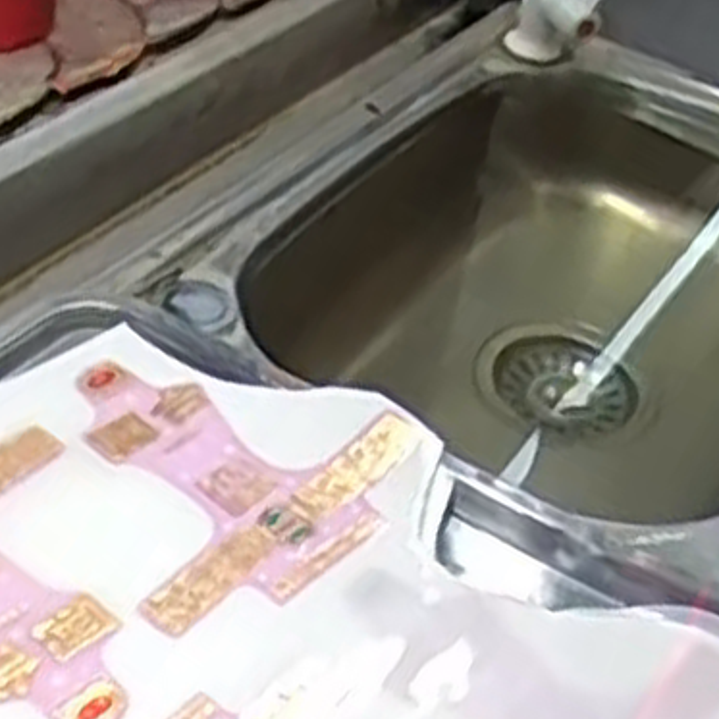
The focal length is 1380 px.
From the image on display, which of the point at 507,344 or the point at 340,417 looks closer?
the point at 340,417

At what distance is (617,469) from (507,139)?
281mm

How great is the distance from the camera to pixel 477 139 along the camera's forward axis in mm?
927

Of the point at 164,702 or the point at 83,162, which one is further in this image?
the point at 83,162

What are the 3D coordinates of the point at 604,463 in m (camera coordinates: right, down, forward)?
(0.137, 0.058, 0.774)

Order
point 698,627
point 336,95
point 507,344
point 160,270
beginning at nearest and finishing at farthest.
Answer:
point 698,627 → point 160,270 → point 507,344 → point 336,95

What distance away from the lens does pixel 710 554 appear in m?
0.570

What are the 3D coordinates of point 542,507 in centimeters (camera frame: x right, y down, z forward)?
(7.4, 5.9, 55.7)

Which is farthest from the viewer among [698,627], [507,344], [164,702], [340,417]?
[507,344]

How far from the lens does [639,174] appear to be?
99.9 centimetres

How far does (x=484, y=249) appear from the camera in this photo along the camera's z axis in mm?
894

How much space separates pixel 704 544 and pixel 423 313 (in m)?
0.342

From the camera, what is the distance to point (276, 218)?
750 millimetres

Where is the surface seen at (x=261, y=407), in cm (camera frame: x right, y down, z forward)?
(-4.2, 2.0, 58.9)

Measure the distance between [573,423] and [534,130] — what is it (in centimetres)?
27.5

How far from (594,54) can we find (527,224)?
0.145 m

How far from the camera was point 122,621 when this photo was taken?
503 mm

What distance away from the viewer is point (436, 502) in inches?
22.03

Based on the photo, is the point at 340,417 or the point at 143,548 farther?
the point at 340,417

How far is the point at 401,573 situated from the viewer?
53.4 cm

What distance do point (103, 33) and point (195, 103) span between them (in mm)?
77

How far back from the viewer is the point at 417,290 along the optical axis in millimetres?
884

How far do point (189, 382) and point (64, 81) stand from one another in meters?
0.251
